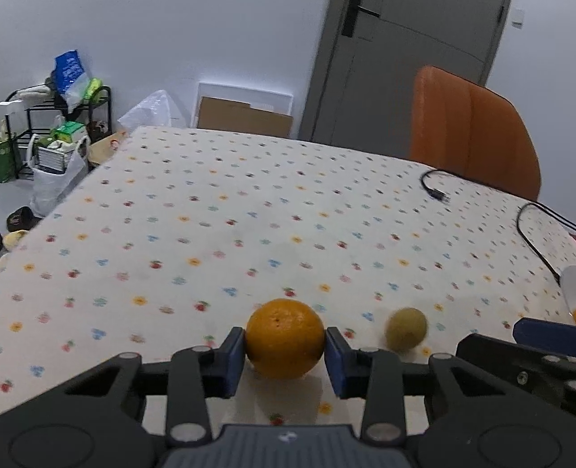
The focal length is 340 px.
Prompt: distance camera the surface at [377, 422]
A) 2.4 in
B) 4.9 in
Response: A

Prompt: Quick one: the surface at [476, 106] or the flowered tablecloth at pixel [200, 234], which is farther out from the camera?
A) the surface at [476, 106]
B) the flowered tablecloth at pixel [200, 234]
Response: A

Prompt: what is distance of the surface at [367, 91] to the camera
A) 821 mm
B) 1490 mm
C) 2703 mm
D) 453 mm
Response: B

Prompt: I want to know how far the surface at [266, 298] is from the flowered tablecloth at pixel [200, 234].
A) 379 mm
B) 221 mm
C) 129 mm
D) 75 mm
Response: D

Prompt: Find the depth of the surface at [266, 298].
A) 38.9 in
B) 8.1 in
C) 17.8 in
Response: B

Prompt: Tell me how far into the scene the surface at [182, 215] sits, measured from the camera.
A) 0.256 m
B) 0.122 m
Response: A

